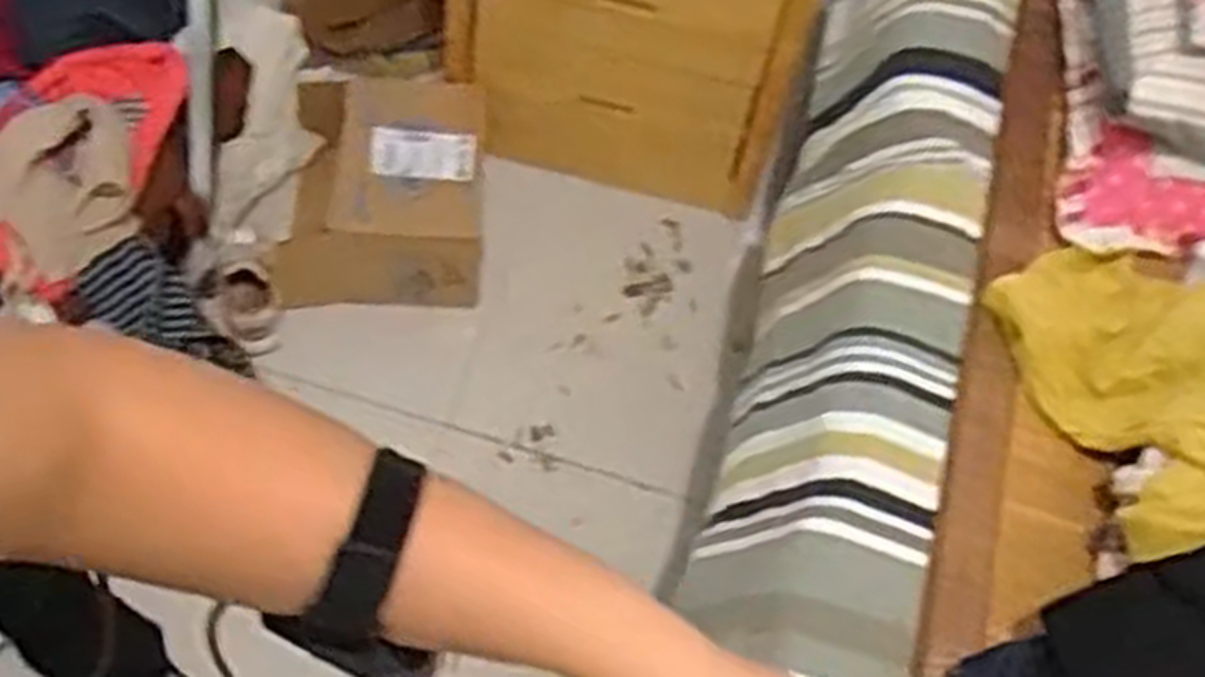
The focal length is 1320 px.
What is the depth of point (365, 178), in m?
1.59
